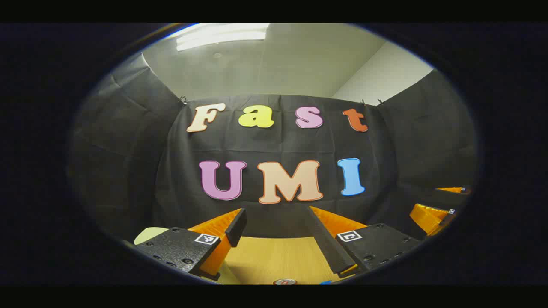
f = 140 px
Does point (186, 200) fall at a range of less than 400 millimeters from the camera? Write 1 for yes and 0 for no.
0

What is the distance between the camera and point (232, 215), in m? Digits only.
0.126

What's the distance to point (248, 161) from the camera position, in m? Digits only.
0.741

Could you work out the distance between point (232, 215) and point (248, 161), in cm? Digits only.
62.5

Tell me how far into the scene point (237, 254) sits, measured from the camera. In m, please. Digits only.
0.516

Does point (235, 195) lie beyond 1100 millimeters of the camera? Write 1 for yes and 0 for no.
0

